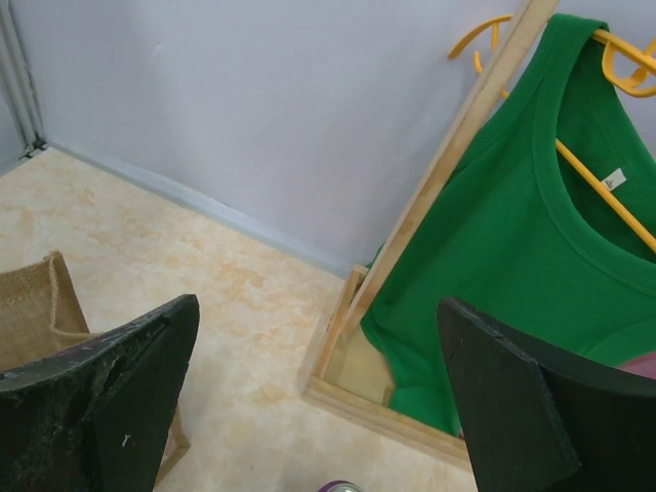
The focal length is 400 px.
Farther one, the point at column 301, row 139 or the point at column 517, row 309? The point at column 301, row 139.
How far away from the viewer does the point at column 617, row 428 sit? Around 2.4 in.
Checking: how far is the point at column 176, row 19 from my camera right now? Around 21.8 in.
